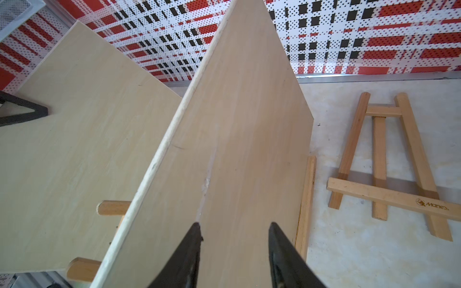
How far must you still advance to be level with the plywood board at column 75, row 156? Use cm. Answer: 17 cm.
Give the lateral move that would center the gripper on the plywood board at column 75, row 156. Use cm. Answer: Left: 27 cm.
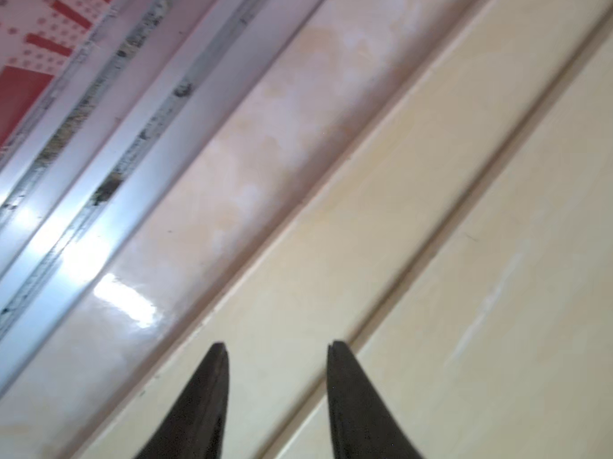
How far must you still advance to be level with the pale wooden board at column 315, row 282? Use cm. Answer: 6 cm.
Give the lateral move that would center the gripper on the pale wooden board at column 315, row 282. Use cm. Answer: Right: 2 cm.
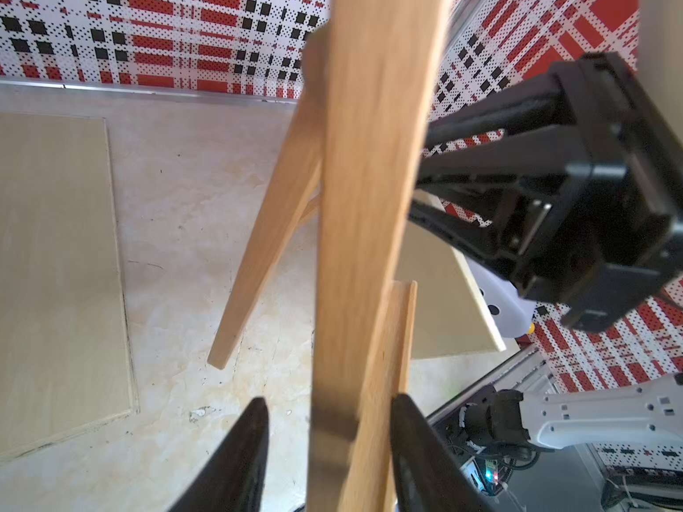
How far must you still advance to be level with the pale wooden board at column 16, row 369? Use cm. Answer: 18 cm.
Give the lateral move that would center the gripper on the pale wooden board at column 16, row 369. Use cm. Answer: Left: 36 cm.
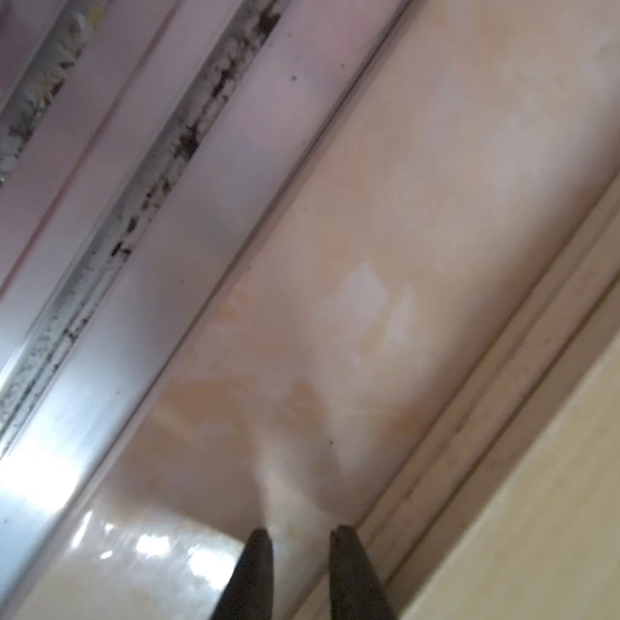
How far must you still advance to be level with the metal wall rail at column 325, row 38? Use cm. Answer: 5 cm.
